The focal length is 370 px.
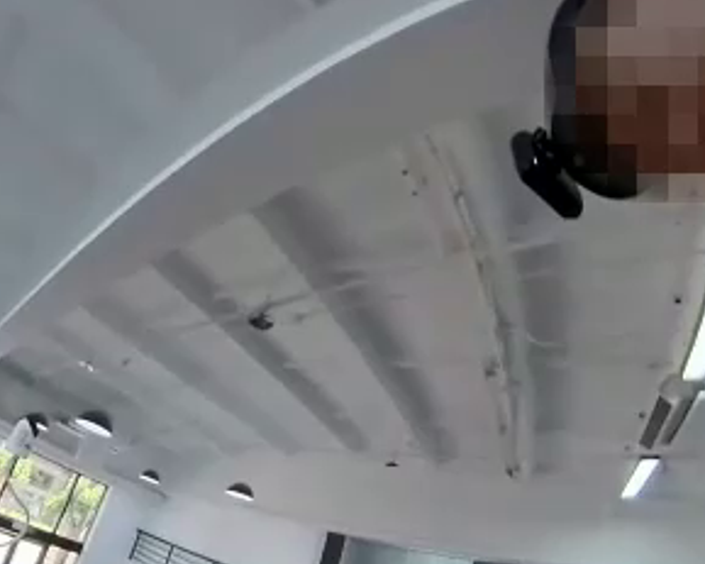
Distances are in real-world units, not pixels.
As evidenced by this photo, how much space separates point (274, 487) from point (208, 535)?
1.558 meters

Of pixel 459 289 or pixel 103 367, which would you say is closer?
pixel 459 289

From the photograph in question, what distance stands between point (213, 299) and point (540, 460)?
4.882 m

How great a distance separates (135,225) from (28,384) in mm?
5937

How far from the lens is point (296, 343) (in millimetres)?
4055

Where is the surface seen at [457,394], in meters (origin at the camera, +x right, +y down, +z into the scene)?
(1.212, 1.185, 4.215)

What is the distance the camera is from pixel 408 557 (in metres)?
5.319

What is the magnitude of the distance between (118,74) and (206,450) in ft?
20.226

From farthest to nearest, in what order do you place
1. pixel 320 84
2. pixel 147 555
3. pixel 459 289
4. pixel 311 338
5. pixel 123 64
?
1. pixel 147 555
2. pixel 311 338
3. pixel 459 289
4. pixel 123 64
5. pixel 320 84

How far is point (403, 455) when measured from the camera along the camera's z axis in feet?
18.771

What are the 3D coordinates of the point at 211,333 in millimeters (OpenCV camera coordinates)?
(-1542, 534, 3911)

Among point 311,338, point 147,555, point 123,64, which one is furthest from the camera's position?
point 147,555

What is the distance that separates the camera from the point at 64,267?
50.89 inches

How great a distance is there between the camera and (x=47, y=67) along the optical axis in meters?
1.970

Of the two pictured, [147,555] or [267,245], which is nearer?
[267,245]

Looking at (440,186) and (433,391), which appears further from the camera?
(433,391)

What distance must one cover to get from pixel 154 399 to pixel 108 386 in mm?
801

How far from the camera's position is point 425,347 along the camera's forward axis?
3760 mm

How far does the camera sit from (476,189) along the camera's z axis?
2.430 metres

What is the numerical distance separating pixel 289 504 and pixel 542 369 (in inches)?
168.26

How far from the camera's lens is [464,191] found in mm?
2453

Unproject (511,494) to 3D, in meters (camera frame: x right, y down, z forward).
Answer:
(2.649, 2.995, 5.300)

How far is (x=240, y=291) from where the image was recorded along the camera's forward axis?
359.6 cm
